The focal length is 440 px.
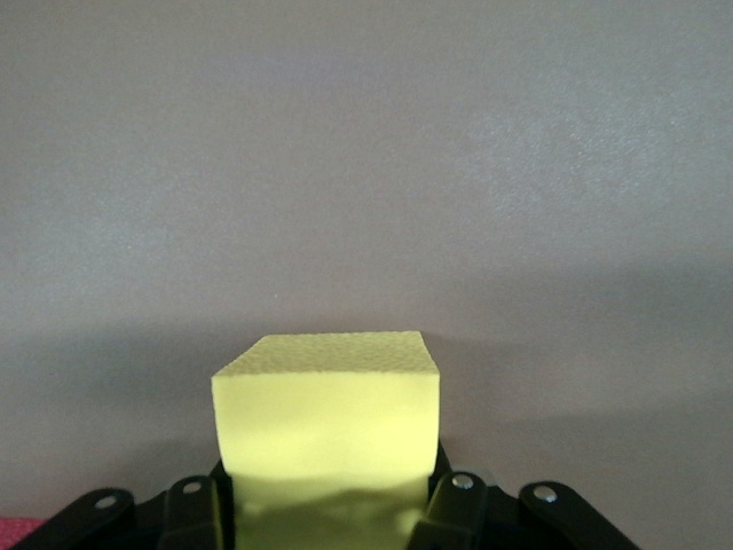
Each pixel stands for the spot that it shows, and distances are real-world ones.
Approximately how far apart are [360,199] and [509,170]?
0.058m

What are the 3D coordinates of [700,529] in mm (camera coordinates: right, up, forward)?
(129, -99, 172)

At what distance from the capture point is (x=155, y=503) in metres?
0.113

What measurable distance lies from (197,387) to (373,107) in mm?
132

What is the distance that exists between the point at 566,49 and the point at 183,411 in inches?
8.14

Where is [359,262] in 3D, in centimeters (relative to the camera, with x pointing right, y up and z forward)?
(-0.4, 0.5, 17.3)

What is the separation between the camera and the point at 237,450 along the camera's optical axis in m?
0.113

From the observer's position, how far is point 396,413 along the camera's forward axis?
110mm

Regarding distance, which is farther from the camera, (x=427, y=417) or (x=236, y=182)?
(x=236, y=182)

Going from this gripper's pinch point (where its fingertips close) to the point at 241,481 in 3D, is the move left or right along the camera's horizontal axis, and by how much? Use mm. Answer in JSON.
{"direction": "left", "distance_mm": 23}

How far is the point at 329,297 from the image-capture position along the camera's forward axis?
175mm

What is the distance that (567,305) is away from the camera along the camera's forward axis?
0.559ft

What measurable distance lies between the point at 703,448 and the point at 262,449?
6.64 inches

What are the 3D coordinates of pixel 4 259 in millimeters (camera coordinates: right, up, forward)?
(-151, 7, 182)

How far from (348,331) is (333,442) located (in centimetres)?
6.7

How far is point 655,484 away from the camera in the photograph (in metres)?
0.172

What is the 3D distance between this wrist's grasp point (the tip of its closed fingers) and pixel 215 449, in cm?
5.6

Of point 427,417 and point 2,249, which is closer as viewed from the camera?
point 427,417

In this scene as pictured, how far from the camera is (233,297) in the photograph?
17.7 centimetres

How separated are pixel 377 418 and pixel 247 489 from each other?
0.040 metres

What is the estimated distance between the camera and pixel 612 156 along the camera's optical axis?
0.167 m

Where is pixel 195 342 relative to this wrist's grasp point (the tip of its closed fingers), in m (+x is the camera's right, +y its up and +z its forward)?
(-0.060, 0.033, 0.015)

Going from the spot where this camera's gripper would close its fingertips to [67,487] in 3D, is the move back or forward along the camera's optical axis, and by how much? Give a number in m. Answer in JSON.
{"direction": "forward", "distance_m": 0.022}

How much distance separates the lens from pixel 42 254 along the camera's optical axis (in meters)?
0.181
